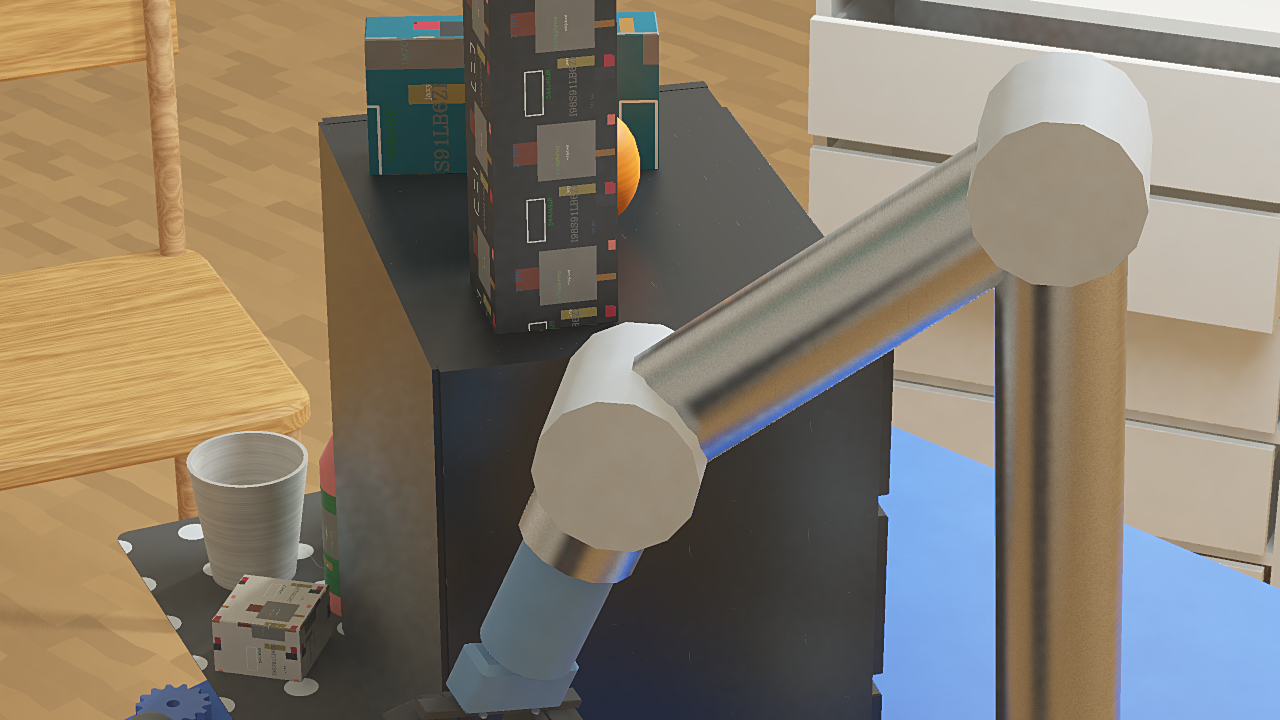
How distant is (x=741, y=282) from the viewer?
1.91 metres

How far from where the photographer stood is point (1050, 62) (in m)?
1.61

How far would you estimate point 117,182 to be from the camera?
4906mm

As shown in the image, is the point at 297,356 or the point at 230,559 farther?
the point at 297,356

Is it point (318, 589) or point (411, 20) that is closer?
point (411, 20)

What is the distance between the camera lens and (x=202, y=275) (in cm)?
351.7

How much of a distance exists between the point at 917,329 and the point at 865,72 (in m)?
1.84

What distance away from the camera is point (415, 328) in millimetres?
1854

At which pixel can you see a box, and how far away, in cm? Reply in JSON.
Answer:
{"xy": [272, 628], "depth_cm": 220.8}

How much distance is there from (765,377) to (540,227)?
0.777 feet

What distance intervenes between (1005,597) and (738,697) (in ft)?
0.98

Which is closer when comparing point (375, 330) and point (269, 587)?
point (375, 330)

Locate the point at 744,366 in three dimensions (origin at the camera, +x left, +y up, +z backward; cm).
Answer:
(-5.0, -0.3, -163.3)

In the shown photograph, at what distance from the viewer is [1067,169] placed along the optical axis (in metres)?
1.55

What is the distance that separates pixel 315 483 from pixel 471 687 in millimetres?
2356

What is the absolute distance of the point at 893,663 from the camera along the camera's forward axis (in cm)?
224.3

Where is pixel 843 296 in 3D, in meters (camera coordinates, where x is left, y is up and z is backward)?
(-0.097, 0.030, -1.611)

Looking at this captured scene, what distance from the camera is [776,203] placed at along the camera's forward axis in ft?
6.58
